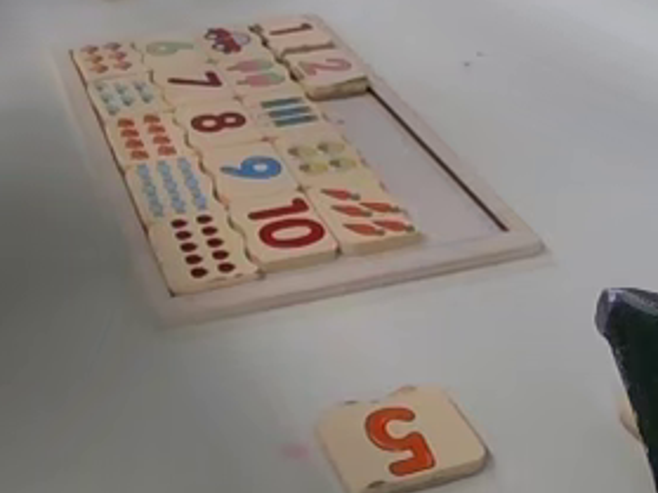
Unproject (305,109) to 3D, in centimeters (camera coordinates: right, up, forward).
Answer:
(-1.0, 5.4, 36.8)

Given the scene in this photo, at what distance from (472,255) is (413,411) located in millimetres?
77

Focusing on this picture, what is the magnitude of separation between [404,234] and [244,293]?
5.8cm

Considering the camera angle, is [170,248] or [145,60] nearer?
[170,248]

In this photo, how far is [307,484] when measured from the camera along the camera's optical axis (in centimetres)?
22.4

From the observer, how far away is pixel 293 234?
11.80 inches

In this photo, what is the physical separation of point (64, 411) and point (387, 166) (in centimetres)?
15.8

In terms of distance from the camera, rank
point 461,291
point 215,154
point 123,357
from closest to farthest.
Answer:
point 123,357 → point 461,291 → point 215,154

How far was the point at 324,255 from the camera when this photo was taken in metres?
0.29

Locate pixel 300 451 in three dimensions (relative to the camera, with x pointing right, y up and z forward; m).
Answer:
(-0.008, -0.052, 0.233)

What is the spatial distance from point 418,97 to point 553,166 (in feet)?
0.22

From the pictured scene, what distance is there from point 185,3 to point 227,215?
0.20m

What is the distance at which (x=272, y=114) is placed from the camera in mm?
364

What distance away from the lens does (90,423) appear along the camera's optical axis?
234 mm

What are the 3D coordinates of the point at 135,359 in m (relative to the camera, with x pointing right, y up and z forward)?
(-0.055, -0.032, 0.256)

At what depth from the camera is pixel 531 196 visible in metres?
0.33

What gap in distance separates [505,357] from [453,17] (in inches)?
9.46

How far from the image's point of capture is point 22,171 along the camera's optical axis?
1.091ft

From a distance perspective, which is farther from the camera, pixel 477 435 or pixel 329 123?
pixel 329 123

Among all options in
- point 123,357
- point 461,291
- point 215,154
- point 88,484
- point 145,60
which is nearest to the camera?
point 88,484

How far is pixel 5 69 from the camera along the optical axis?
39.8 cm

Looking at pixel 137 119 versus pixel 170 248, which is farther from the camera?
pixel 137 119

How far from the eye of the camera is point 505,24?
0.45 m
